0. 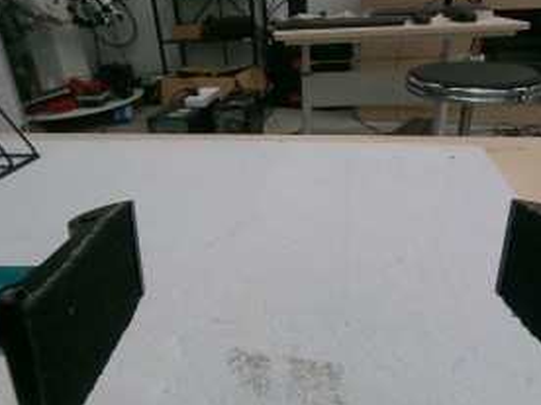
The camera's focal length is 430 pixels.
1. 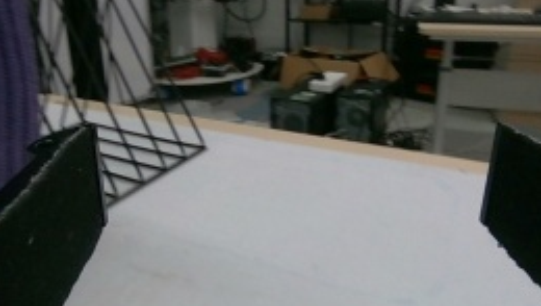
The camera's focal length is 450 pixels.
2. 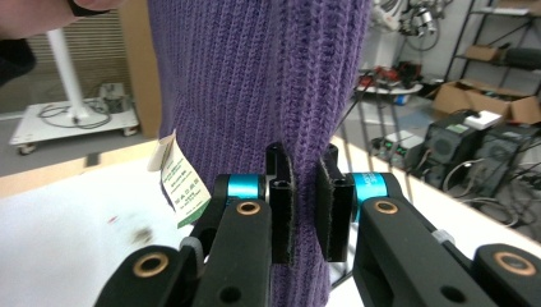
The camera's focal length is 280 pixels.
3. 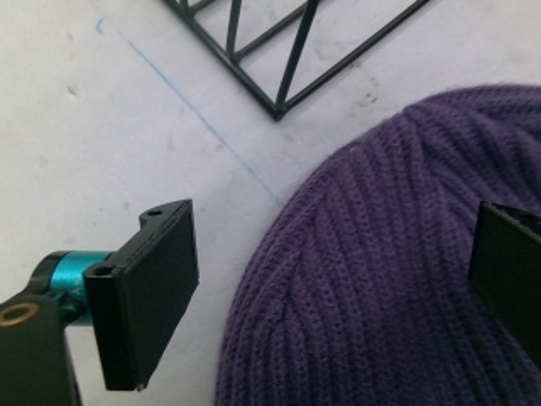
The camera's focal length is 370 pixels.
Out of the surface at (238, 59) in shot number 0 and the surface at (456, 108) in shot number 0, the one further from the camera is the surface at (238, 59) in shot number 0.
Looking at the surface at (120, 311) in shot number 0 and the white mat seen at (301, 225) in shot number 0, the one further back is the white mat seen at (301, 225) in shot number 0.
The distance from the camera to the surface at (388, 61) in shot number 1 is 282 centimetres.
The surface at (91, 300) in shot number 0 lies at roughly 8 centimetres from the camera.
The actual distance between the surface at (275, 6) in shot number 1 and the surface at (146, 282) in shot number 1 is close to 335 centimetres.
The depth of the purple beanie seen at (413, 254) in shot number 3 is 11 centimetres.
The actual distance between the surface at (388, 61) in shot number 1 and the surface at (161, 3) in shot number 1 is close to 151 centimetres.
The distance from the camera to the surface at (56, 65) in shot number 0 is 279 centimetres.
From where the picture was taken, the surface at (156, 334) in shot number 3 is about 8 centimetres away.
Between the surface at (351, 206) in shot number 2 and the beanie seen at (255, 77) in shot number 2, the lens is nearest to the surface at (351, 206) in shot number 2.
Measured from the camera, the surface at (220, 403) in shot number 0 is 17 centimetres away.
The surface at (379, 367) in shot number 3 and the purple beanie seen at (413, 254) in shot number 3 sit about 3 centimetres from each other.
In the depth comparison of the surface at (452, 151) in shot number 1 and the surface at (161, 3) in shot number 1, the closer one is the surface at (452, 151) in shot number 1.
